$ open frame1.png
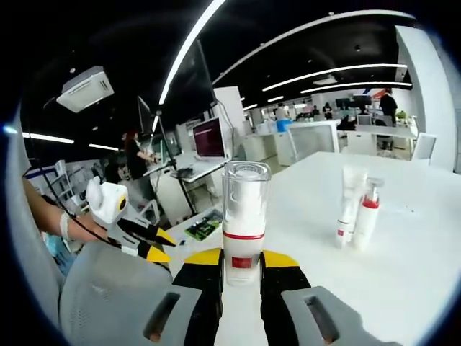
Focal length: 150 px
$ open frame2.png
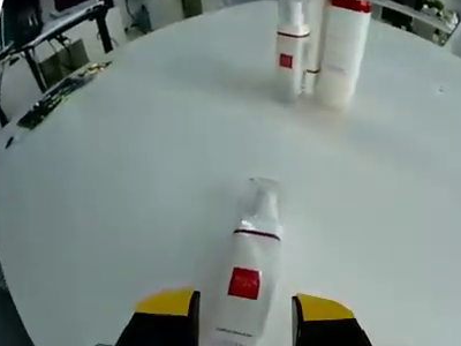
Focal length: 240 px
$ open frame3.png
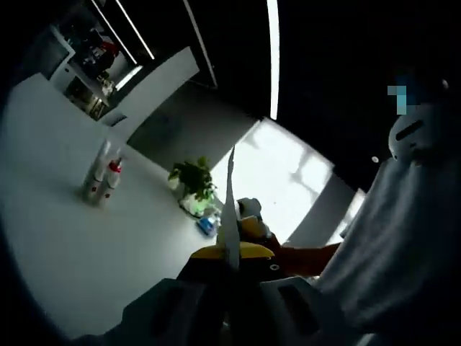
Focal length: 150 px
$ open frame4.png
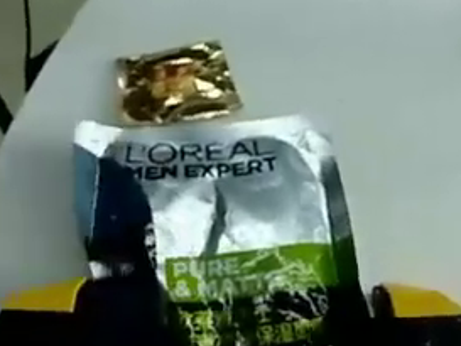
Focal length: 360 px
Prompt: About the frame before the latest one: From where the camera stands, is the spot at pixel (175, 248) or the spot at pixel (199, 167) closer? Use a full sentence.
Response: In the comparison between the spot at pixel (175, 248) and the spot at pixel (199, 167), the closer to the camera is the spot at pixel (175, 248).

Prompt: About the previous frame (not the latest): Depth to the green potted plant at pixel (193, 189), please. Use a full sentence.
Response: The z-distance from the camera to the green potted plant at pixel (193, 189) is 111.0 centimetres.

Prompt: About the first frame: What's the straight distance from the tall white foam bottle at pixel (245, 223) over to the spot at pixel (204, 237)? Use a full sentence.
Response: A string stretched from the tall white foam bottle at pixel (245, 223) to the spot at pixel (204, 237) would measure 40.5 centimetres.

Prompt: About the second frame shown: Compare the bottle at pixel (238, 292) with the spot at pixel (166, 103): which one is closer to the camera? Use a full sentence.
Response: Looking at the bottle at pixel (238, 292) and the spot at pixel (166, 103), the camera sits closer to the bottle at pixel (238, 292).

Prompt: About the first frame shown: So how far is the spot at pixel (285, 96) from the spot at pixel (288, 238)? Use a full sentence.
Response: Going straight from the spot at pixel (285, 96) to the spot at pixel (288, 238) covers 614.2 centimetres.

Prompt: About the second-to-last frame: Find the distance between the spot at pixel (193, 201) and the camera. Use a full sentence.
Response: Seen from the camera, the spot at pixel (193, 201) lies at a depth of 111.6 centimetres.

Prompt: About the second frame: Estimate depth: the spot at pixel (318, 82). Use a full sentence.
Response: Along the camera's viewing axis, the spot at pixel (318, 82) is 24.9 centimetres out.

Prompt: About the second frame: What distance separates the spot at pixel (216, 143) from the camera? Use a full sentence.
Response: The camera depth at the spot at pixel (216, 143) is 22.5 centimetres.

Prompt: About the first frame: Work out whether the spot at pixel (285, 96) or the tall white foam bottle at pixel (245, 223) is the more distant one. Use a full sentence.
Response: From the camera's viewpoint, the farther of the spot at pixel (285, 96) and the tall white foam bottle at pixel (245, 223) is the spot at pixel (285, 96).

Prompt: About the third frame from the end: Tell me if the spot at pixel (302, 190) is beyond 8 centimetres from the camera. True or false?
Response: True

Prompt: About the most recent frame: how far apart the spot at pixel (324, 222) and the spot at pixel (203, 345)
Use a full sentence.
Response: From the spot at pixel (324, 222) to the spot at pixel (203, 345) it is 6.6 centimetres.

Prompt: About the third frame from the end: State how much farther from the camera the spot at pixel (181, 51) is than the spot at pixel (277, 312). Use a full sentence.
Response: From the viewpoint, the spot at pixel (181, 51) is farther than the spot at pixel (277, 312) by approximately 29.4 centimetres.

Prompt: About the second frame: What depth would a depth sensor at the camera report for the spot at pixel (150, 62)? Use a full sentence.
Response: Seen from the camera, the spot at pixel (150, 62) lies at a depth of 39.3 centimetres.

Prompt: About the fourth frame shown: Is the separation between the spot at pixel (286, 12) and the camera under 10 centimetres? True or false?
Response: False

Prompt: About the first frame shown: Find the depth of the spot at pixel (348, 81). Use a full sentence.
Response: Along the camera's viewing axis, the spot at pixel (348, 81) is 358.2 centimetres out.

